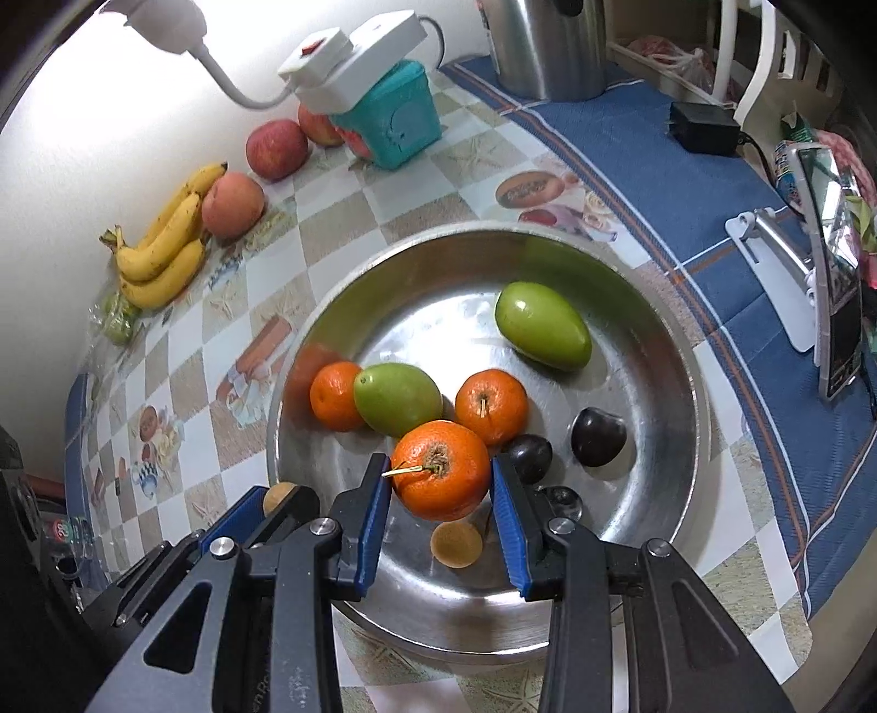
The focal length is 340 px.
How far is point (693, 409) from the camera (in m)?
0.121
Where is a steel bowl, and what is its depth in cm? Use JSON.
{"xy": [421, 303], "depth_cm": 20.1}
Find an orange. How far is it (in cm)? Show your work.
Location: (491, 405)
Opposite edges: (464, 381), (523, 429)
Size in pixels = √((523 - 464)² + (429 - 381)²) = 76 px
Real size ≈ 3.6 cm
Depth = focal length × real size / size in pixels = 340 × 3.6 / 76 = 16.1 cm
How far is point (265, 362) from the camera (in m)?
0.231
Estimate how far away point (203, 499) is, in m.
0.220
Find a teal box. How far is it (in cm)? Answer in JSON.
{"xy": [394, 122], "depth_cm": 20.8}
